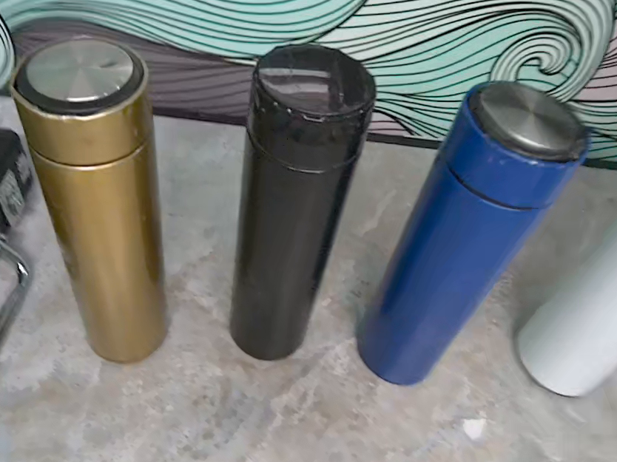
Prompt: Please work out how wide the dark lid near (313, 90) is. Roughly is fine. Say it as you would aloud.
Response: six centimetres

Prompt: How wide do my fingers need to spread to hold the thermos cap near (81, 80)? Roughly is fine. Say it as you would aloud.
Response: six centimetres

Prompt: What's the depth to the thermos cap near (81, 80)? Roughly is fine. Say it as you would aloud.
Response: twenty-three centimetres

